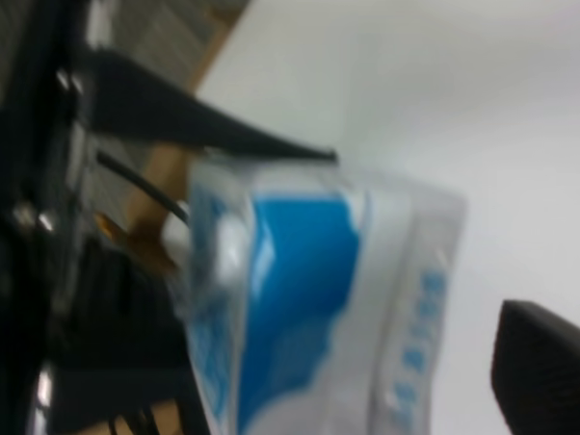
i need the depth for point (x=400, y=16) About 505 mm
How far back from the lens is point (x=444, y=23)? About 470 mm
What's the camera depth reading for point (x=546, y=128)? About 393 mm
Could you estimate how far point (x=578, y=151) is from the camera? About 376 mm
